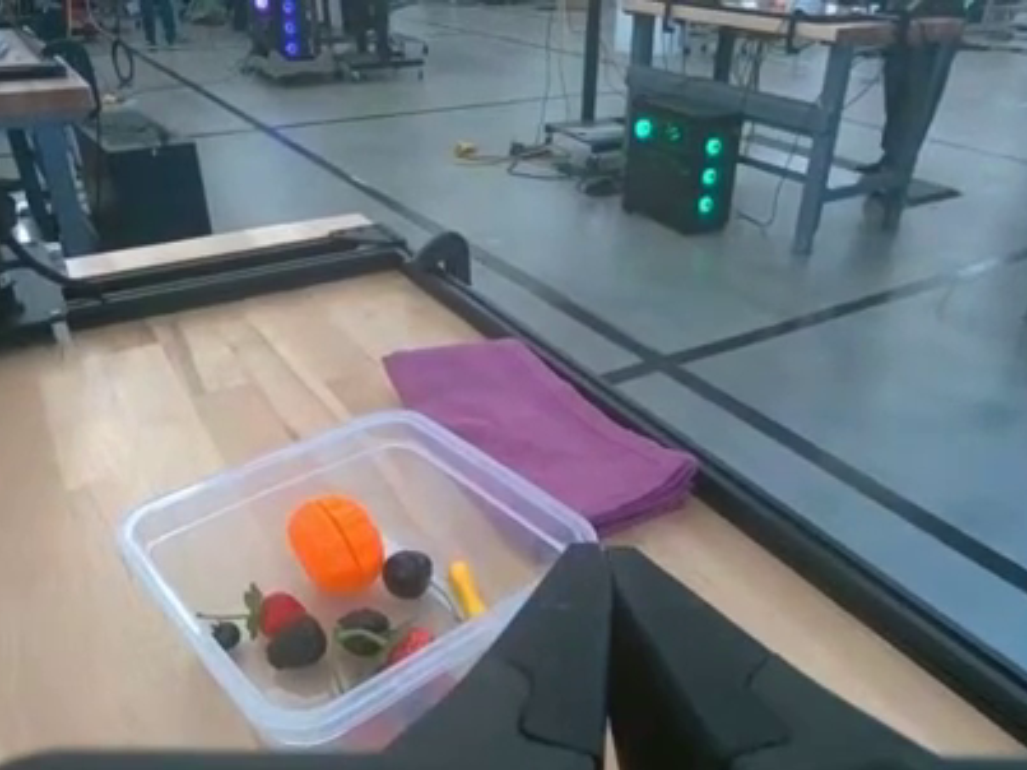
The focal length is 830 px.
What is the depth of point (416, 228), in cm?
353.5
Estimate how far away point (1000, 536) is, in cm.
188.1
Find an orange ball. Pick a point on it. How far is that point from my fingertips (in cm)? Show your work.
Where the fingertips would meet: pixel (606, 592), depth ~ 10.9 cm
Orange ball: pixel (335, 539), depth ~ 41.1 cm
Ahead = object depth - fingertip depth = 41.1 - 10.9 = 30.2 cm
Right of the fingertips ~ -10.6 cm
Down from the fingertips ~ 2.5 cm
Straight-line distance = sqrt(ahead**2 + right**2 + down**2) = sqrt(30.2**2 + (-10.6)**2 + 2.5**2) = 32.1 cm
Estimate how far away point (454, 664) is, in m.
0.321
